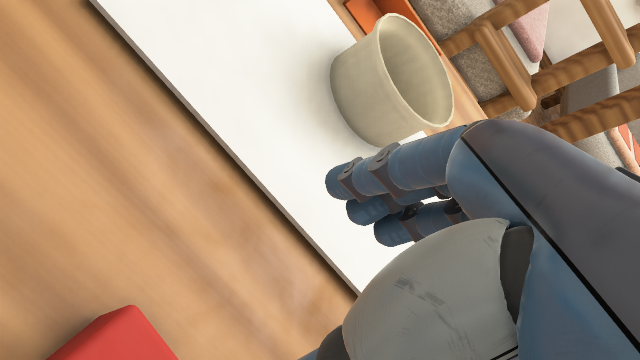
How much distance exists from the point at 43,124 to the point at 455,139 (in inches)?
8.67

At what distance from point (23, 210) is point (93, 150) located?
4.9cm

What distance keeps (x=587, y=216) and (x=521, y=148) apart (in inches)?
1.09

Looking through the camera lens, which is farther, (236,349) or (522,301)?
(236,349)

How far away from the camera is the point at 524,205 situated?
82 millimetres

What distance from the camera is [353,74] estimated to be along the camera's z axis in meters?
0.403

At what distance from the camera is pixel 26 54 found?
25.6 cm

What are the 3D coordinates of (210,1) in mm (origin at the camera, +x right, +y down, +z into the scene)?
(-81, -132, 352)

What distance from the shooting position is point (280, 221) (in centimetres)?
34.1

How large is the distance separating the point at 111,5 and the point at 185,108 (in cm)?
7.5

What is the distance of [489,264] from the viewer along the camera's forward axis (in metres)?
0.075

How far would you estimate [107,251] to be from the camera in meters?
0.251

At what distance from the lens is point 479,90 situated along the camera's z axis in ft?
5.763

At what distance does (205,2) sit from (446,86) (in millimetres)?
234

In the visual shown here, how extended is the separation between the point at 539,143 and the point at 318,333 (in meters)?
0.266

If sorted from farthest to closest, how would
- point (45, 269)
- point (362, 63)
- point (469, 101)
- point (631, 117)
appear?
point (631, 117) > point (469, 101) > point (362, 63) > point (45, 269)

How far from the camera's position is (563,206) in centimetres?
7.4

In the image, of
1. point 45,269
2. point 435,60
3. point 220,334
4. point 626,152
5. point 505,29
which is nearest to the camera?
point 45,269

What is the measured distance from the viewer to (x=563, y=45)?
150.68 inches

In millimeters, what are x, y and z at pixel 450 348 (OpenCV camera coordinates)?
(21, 27, 77)

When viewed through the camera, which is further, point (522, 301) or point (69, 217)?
point (69, 217)

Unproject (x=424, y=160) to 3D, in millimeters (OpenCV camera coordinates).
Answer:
(29, -5, 132)

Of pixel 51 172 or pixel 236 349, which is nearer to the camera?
pixel 51 172
